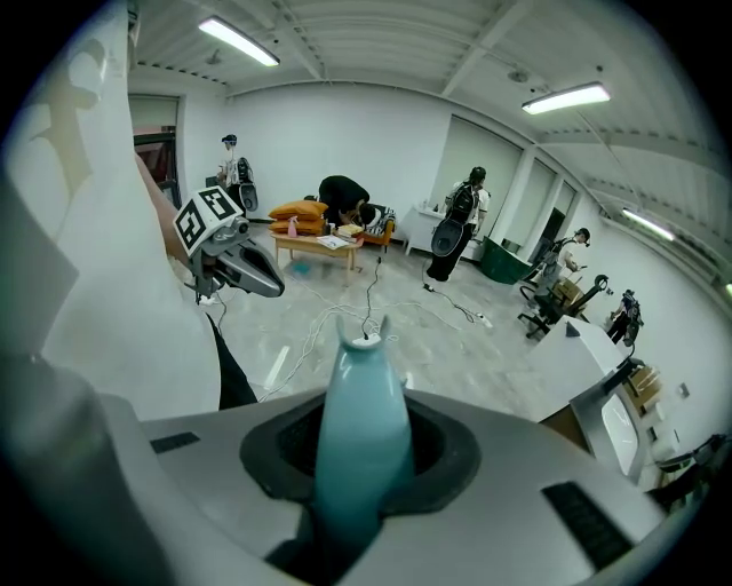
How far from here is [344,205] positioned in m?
2.03

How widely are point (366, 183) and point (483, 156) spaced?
2.13 metres

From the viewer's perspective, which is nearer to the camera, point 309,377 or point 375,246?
point 309,377

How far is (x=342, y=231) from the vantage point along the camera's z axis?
5.285 ft

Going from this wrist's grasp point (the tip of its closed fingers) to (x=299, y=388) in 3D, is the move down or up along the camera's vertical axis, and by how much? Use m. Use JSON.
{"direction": "down", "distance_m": 0.481}

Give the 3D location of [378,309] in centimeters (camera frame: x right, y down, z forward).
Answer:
(12.0, 9.2, 163.4)

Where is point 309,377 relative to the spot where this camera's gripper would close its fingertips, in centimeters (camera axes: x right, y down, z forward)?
(-34.7, 43.5, 90.9)

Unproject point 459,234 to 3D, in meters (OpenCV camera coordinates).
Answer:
(1.132, -0.796, 1.866)

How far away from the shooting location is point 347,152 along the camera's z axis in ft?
7.53

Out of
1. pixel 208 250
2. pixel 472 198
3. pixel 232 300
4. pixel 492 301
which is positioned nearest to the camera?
pixel 208 250

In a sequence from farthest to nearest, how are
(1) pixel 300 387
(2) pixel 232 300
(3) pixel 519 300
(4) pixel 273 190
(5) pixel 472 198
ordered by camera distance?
(4) pixel 273 190 → (3) pixel 519 300 → (5) pixel 472 198 → (2) pixel 232 300 → (1) pixel 300 387

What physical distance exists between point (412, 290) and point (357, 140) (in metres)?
2.52

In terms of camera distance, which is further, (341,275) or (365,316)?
(341,275)

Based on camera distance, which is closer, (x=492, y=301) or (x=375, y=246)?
(x=492, y=301)

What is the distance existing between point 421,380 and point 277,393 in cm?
94.1

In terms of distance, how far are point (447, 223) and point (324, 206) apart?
4.900 feet

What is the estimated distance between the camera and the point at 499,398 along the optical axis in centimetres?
103.0

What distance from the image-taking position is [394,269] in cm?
235.3

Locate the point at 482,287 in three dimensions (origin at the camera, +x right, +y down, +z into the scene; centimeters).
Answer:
(185.5, -19.3, 244.6)

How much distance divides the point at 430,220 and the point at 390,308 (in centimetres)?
179.8

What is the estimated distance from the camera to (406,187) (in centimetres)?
257.8

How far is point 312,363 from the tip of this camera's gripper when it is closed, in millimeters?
1108

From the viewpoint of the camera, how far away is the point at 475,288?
2361 millimetres

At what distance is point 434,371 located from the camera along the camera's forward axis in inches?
46.71

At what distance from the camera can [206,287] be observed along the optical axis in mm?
233

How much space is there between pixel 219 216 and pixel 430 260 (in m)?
3.07

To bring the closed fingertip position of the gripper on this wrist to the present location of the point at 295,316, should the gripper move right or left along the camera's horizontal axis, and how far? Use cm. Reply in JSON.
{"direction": "left", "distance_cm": 57.7}
